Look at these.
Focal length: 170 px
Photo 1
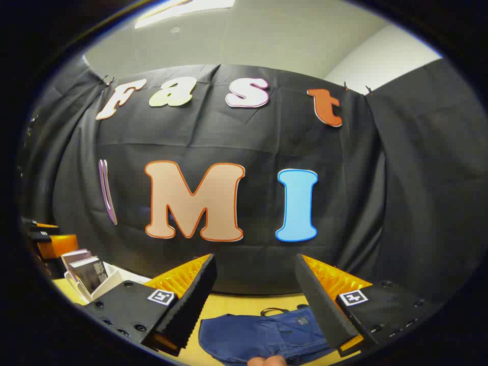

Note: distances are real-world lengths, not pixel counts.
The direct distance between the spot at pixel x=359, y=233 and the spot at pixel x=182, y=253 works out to 70.4 centimeters.
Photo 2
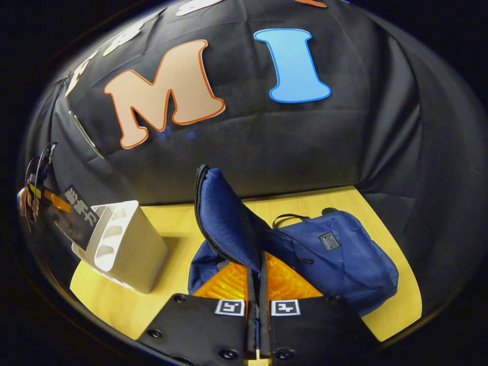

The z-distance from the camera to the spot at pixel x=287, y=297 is 7.0 centimeters.
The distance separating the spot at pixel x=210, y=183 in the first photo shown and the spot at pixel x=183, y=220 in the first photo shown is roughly 17.5 centimeters.
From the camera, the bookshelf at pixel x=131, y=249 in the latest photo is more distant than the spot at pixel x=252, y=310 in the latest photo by 21.4 centimeters.
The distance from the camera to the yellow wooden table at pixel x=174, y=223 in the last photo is 53.2 centimeters.
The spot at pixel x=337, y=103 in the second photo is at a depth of 32.6 centimeters.
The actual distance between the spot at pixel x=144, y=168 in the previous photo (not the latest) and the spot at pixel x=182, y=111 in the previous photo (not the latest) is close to 31.3 centimeters.
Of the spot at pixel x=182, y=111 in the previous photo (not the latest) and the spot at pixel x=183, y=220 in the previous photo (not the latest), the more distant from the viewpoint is the spot at pixel x=182, y=111 in the previous photo (not the latest).
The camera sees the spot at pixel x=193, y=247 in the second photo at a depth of 41.8 centimeters.
